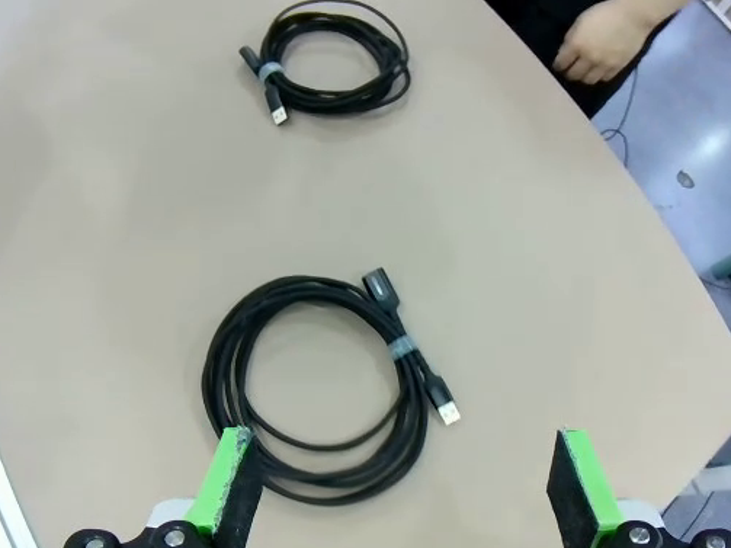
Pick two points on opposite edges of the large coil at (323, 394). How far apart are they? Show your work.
Physical size ~ 16.4 cm
Endpoints: (263, 285), (377, 493)
Size in the image = sqrt((377 - 263)**2 + (493 - 285)**2) = 237 px
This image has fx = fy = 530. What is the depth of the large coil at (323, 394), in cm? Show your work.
Depth = focal length * physical size / size in the image = 530 * 16.4 / 237 = 36.7 cm
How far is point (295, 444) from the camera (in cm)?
34.1
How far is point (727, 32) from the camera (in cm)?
217.1
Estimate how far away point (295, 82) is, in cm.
43.8
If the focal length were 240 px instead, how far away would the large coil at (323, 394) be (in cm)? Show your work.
Depth = focal length * physical size / size in the image = 240 * 16.4 / 237 = 16.6 cm
